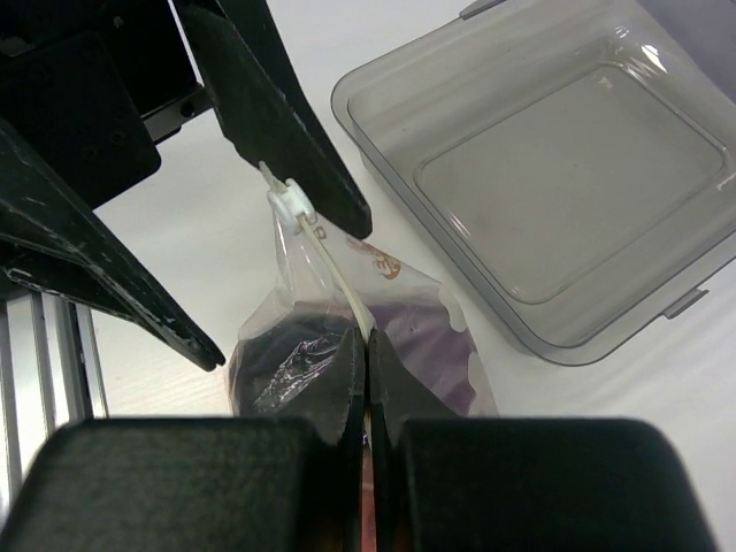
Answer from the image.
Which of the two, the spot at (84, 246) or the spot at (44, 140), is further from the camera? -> the spot at (44, 140)
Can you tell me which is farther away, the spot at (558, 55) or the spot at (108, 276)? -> the spot at (558, 55)
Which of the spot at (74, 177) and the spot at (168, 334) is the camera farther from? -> the spot at (74, 177)
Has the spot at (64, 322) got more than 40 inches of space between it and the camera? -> no
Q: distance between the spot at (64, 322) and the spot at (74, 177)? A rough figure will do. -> approximately 12 inches
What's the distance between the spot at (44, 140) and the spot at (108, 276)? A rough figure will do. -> approximately 2 inches
